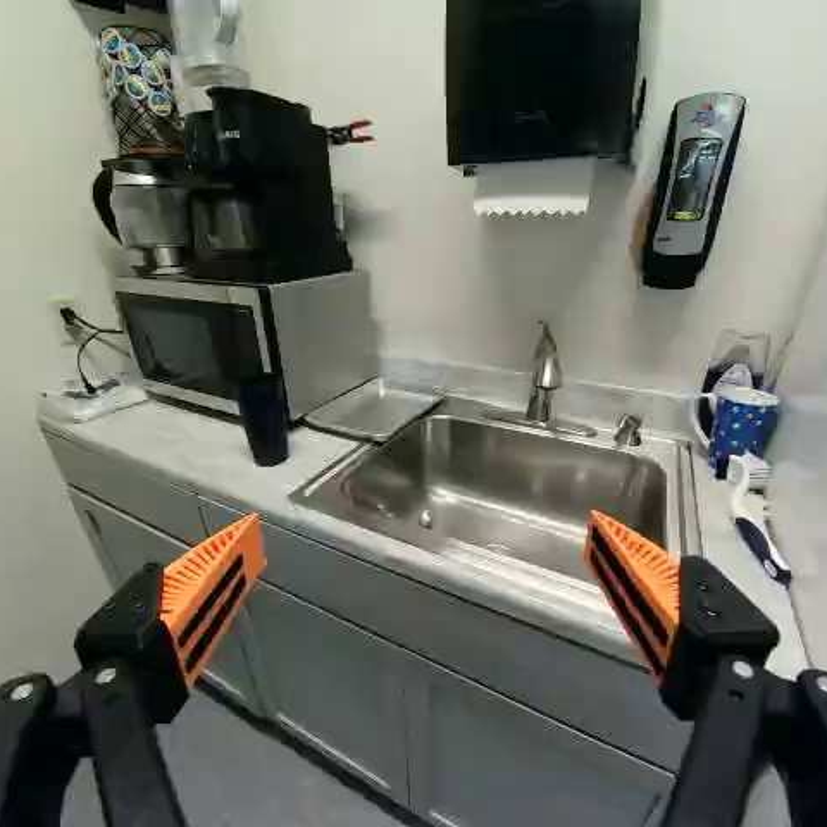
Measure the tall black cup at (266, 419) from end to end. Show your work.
True size ≈ 17.6 cm
Edge pixels: (256, 375), (276, 464)
Size in pixels = √((276 − 256)² + (464 − 375)²) = 91 px
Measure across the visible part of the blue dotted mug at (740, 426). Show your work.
True size ≈ 11.6 cm
Edge pixels: (730, 386), (746, 450)
Size in pixels = √((746 − 730)² + (450 − 386)²) = 66 px
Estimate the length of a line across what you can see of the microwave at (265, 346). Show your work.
True size ≈ 61.3 cm
Edge pixels: (133, 351), (376, 343)
Size in pixels = √((376 − 133)² + (351 − 343)²) = 243 px
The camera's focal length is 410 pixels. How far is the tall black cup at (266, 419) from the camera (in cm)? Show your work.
Depth = focal length × true size / size in pixels = 410 × 17.6 / 91 = 79.3 cm
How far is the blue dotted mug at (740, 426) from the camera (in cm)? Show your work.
Depth = focal length × true size / size in pixels = 410 × 11.6 / 66 = 72.1 cm
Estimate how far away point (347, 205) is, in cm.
108.2
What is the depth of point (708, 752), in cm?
8.6
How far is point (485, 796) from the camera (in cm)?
75.5
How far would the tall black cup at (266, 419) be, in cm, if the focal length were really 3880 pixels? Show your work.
Depth = focal length × true size / size in pixels = 3880 × 17.6 / 91 = 750.4 cm
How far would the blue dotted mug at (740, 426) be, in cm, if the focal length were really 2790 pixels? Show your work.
Depth = focal length × true size / size in pixels = 2790 × 11.6 / 66 = 490.4 cm
